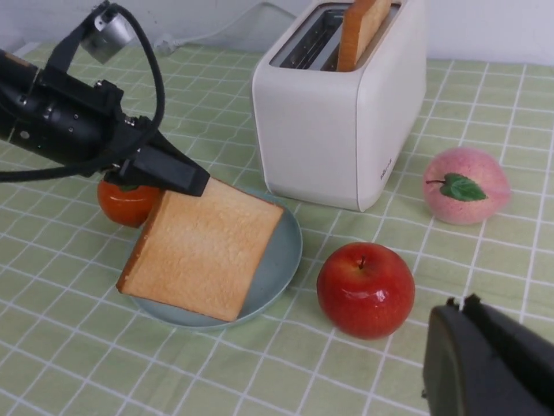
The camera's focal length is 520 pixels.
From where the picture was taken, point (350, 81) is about 463 millimeters away.
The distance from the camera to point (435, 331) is 102 millimeters.
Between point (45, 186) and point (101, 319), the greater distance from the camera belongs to point (45, 186).
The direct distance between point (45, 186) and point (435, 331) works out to 702 millimeters.
